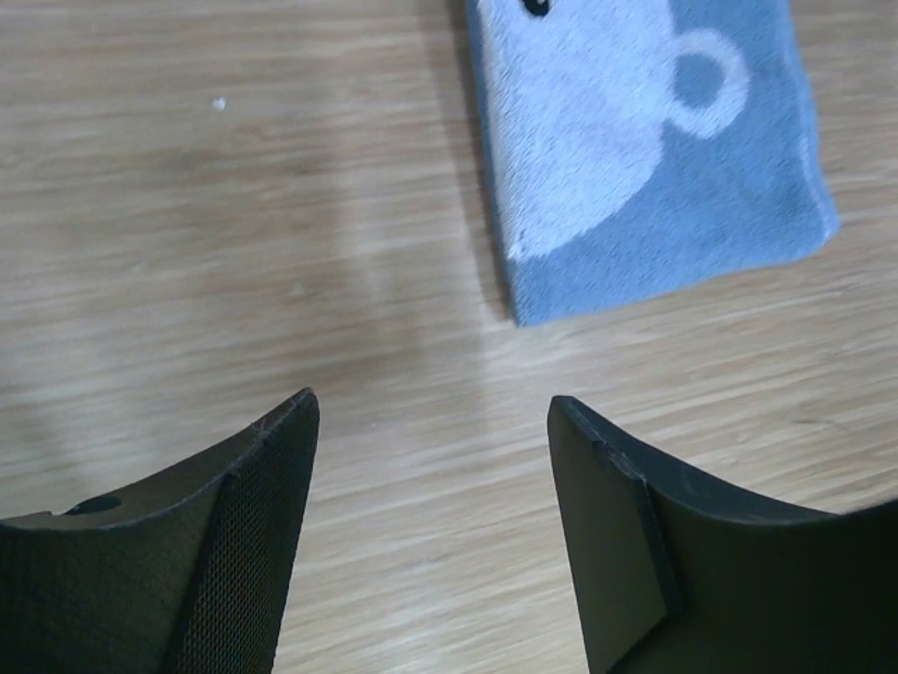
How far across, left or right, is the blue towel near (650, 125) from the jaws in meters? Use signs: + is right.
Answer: +0.072
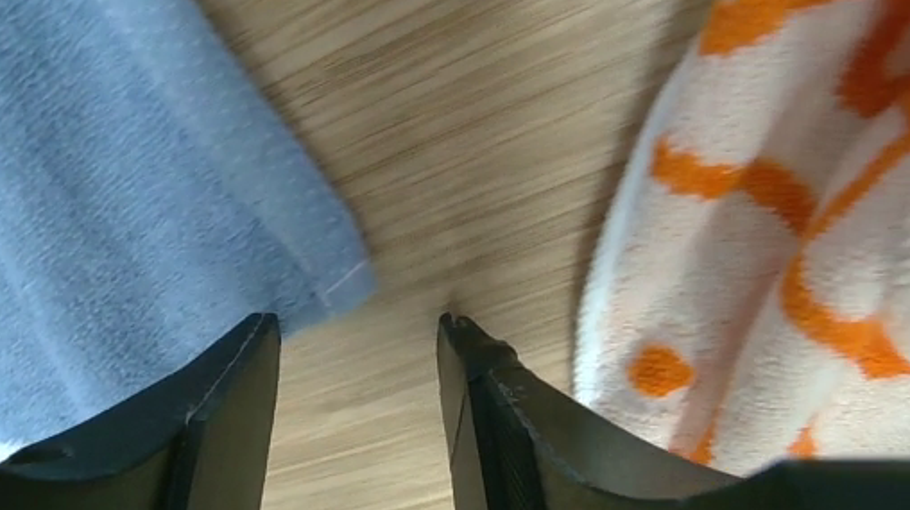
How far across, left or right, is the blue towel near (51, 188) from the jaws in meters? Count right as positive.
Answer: -0.065
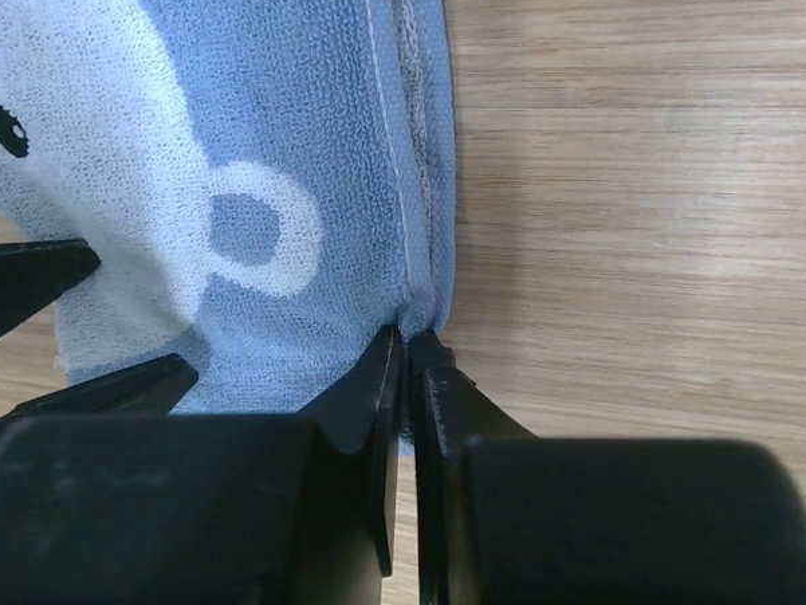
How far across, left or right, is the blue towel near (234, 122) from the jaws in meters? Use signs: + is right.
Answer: -0.043
